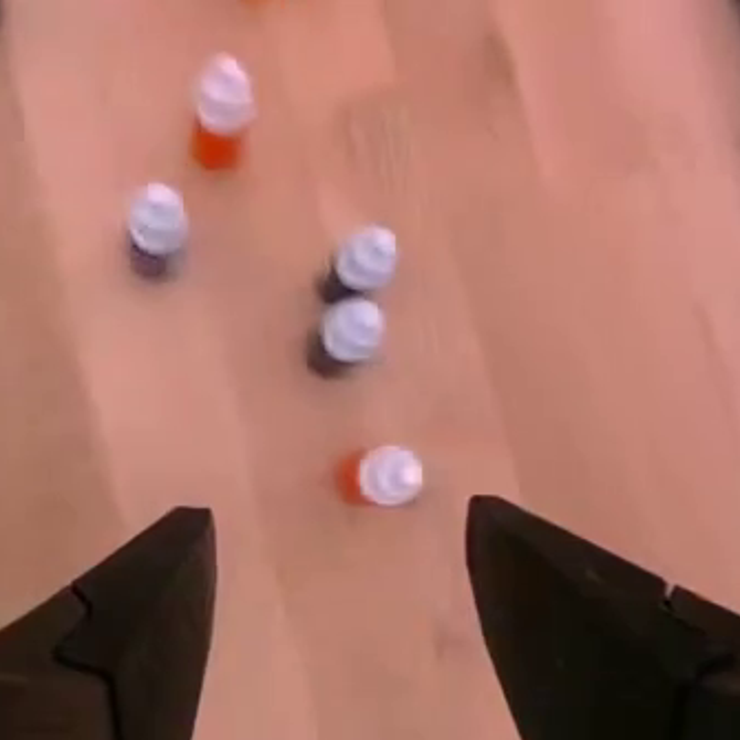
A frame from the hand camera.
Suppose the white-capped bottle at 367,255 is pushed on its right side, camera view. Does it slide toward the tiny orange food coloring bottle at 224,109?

Yes.

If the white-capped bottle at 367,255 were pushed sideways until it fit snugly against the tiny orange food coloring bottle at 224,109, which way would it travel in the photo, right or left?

Left.

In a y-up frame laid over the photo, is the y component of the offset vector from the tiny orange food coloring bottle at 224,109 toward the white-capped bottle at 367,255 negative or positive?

Negative.

